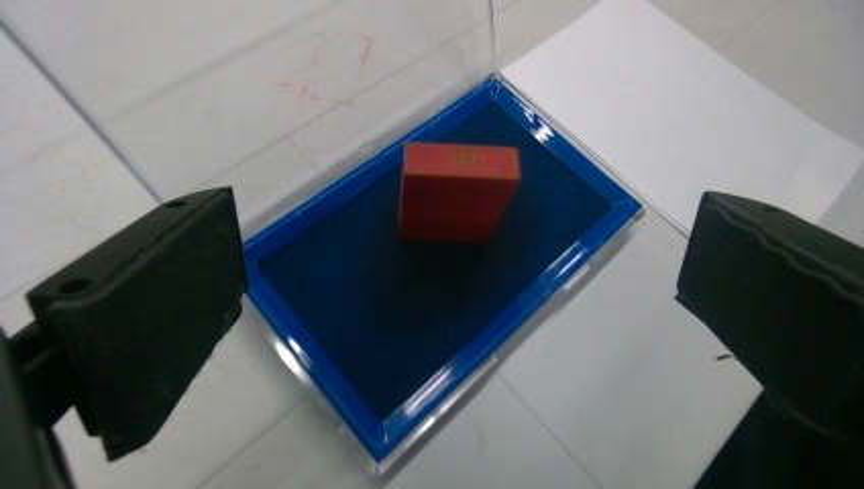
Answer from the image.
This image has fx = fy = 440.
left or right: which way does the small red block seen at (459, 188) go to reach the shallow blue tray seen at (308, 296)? left
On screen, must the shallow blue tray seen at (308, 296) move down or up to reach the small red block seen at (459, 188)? up
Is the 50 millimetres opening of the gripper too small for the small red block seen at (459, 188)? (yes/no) no
